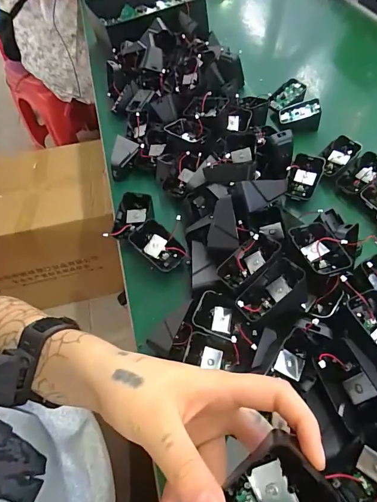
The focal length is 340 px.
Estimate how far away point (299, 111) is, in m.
0.573
